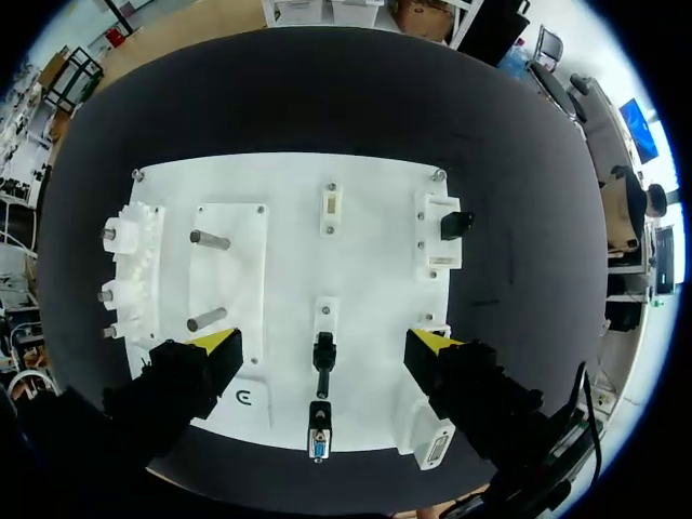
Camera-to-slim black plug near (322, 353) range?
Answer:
12 centimeters.
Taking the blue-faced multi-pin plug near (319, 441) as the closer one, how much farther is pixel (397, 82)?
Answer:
7 centimeters.
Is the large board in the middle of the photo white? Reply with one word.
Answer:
Yes
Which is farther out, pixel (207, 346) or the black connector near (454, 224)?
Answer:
The black connector near (454, 224).
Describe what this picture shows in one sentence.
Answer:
A fisheye view shows two black grippers with yellow markings over a white board fitted with connectors and metal pegs, set on a dark grey surface in a cluttered workspace.
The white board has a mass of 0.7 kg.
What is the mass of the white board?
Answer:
0.7 kg
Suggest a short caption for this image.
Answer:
Two grippers above a connector board
